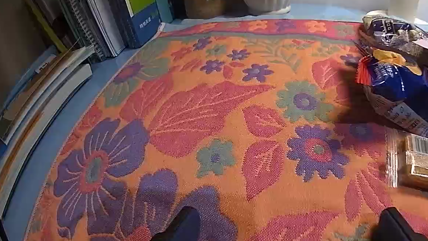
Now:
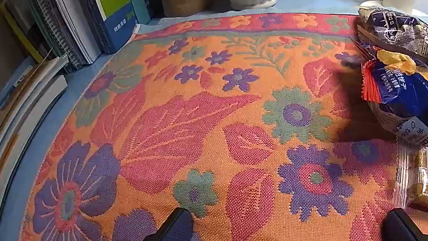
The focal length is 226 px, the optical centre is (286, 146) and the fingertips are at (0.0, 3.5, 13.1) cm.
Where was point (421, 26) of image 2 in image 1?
[415, 31]
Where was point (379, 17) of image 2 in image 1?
[378, 24]
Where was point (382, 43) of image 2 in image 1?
[379, 45]
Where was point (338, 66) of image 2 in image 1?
[342, 66]
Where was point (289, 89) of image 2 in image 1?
[299, 82]
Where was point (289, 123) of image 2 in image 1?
[298, 107]
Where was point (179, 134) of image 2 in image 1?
[204, 113]
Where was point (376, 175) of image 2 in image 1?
[369, 150]
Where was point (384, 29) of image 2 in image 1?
[381, 33]
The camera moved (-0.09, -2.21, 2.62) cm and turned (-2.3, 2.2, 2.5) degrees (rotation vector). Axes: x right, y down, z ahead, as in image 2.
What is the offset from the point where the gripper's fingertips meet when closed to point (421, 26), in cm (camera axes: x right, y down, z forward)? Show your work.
In image 1: (415, 31)
Lens distortion: too large to triangulate
Depth by eye ≈ 14.6 cm
Right of the camera ≈ 11.4 cm
Down from the camera ≈ -10.1 cm
From the fingertips = (right, down, depth) - fingertips = (11.4, -10.1, 14.6) - (0.0, 3.5, 13.1) = (11.4, -13.6, 1.5) cm
Would closing now pinch that exact spot? no
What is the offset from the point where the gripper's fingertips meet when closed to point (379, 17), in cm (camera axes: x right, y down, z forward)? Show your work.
In image 1: (378, 24)
Lens distortion: too large to triangulate
Depth by eye ≈ 16.7 cm
Right of the camera ≈ 8.4 cm
Down from the camera ≈ -11.5 cm
From the fingertips = (right, down, depth) - fingertips = (8.4, -11.5, 16.7) - (0.0, 3.5, 13.1) = (8.4, -15.0, 3.6) cm
Would closing now pinch that exact spot? no
